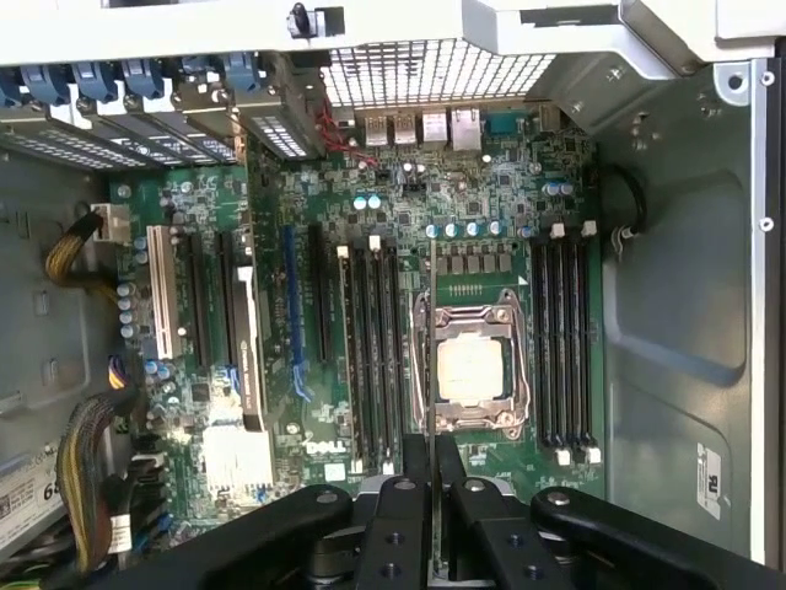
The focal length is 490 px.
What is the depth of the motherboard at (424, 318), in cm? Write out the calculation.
Physical size: about 31.7 cm
Endpoints: (128, 352), (600, 299)
Apparent size = sqrt((600 - 128)^2 + (352 - 299)^2) = 475 px
Depth = focal length * physical size / apparent size = 490 * 31.7 / 475 = 32.7 cm
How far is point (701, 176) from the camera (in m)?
0.204
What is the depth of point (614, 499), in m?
0.319
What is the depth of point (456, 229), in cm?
31.0
